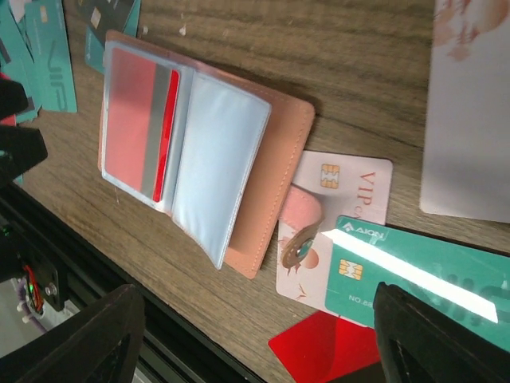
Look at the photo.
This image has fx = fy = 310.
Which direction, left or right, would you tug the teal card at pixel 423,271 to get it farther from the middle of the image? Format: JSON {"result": "right"}
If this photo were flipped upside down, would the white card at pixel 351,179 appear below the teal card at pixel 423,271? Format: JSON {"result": "yes"}
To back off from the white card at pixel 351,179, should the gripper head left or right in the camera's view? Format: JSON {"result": "left"}
